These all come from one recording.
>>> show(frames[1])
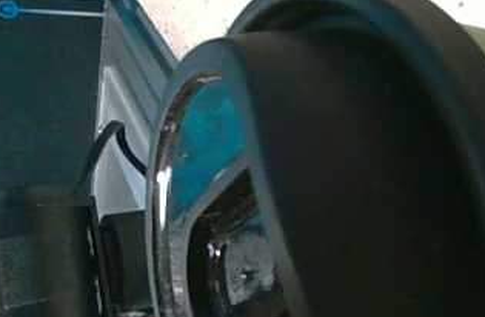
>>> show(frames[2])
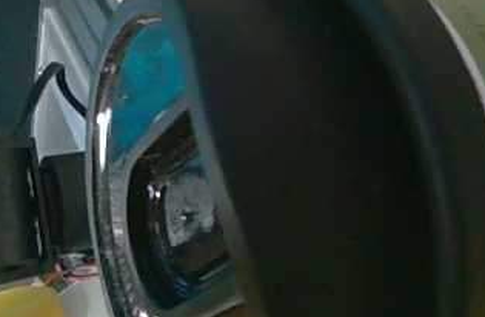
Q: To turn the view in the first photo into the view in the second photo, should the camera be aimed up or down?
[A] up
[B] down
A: B
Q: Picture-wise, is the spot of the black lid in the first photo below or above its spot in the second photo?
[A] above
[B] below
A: B
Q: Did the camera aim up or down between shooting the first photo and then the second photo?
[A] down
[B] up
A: A
